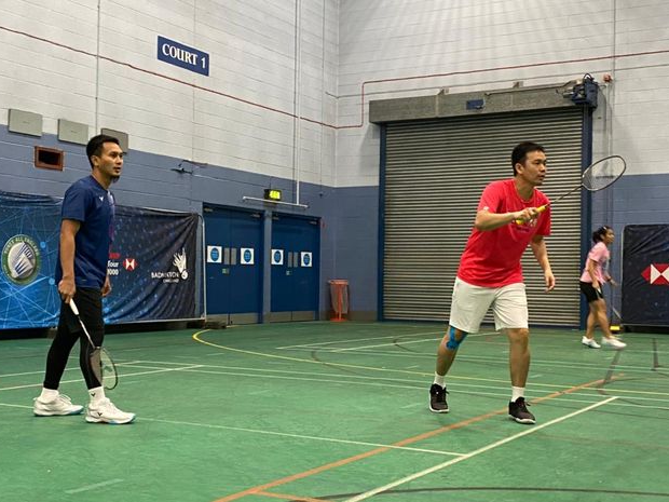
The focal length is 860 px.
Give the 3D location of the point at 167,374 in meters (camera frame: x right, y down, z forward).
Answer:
(-1.90, 1.40, 9.81)

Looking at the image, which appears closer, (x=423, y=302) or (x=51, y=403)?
(x=51, y=403)

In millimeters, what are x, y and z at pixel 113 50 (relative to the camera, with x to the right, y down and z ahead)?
(-4547, -4135, 17716)

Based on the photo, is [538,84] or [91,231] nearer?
[91,231]

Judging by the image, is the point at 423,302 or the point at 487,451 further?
the point at 423,302

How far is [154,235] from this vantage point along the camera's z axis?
18378 millimetres

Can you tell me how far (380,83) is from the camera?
24.4 m

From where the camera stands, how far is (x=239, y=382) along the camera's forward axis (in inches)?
356

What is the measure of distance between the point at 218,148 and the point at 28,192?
5.71 meters

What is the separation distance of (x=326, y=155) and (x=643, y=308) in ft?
31.5

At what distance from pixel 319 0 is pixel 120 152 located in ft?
61.9

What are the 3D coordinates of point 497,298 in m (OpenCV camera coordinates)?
(1.29, 0.37, 6.81)

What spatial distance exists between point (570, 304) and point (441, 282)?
3.48 m

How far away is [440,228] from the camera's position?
76.5 feet

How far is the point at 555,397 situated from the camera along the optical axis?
8.20 m

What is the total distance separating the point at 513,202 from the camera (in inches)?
268

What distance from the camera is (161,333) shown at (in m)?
17.7

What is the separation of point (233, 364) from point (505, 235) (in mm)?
5295

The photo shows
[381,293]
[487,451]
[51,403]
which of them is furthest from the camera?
[381,293]

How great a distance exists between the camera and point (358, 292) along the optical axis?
80.4ft

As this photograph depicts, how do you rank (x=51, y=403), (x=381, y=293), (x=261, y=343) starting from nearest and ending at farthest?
(x=51, y=403), (x=261, y=343), (x=381, y=293)

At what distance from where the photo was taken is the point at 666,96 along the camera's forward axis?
20.4 metres

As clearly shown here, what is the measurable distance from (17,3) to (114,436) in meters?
12.2
